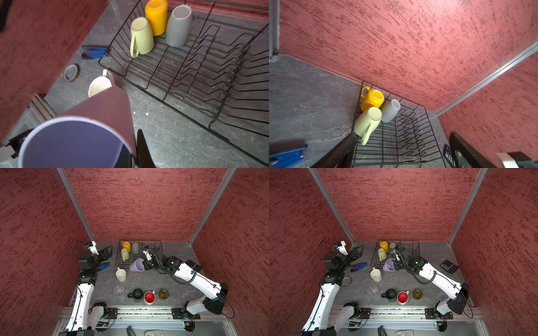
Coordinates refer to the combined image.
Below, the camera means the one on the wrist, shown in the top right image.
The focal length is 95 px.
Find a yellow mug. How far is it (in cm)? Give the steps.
Pixel: (371, 100)
Edges: (363, 99), (384, 99)
Size in pixels = 384 − 363 = 21 px
Real size ≈ 9.8 cm
Depth = focal length × real size / size in pixels = 95 × 9.8 / 21 = 44.3 cm
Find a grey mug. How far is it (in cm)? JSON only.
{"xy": [390, 111], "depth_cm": 45.1}
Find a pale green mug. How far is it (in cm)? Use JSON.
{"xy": [367, 123], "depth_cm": 33.7}
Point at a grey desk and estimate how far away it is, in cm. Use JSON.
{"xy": [305, 94], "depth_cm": 36.4}
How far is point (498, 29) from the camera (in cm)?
50.5
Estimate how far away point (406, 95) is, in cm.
75.6
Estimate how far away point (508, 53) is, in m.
0.643
